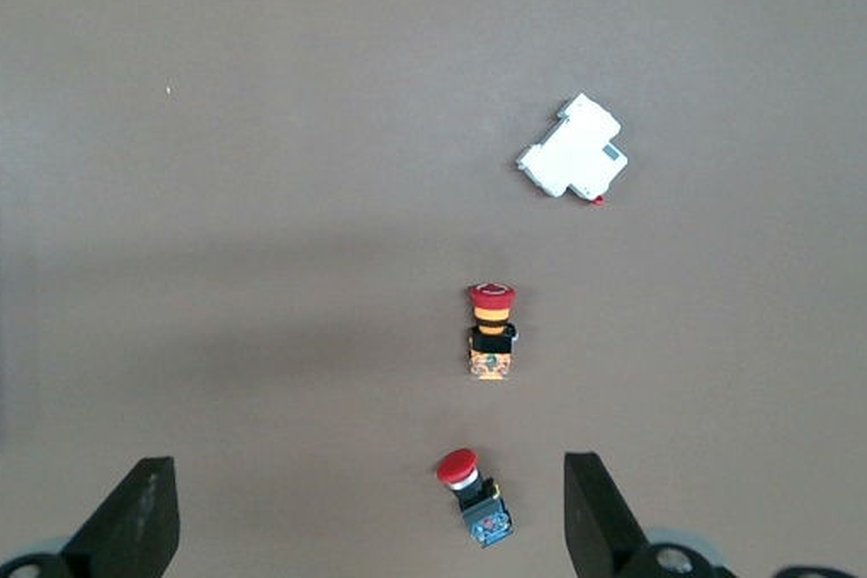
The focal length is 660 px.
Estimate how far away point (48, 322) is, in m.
0.587
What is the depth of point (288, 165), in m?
0.569
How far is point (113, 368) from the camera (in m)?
0.590
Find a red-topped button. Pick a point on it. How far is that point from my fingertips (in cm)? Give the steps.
Where the fingertips would meet: at (370, 466), depth ≈ 16.4 cm
Red-topped button: at (461, 463), depth ≈ 57.4 cm
Forward = object depth − fingertip depth = 57.4 − 16.4 = 41.0 cm
Right of the fingertips ≈ 5.3 cm
Down from the fingertips ≈ 14.7 cm
Straight-line distance = √(forward² + right² + down²) = √(41.0² + 5.3² + 14.7²) = 43.9 cm
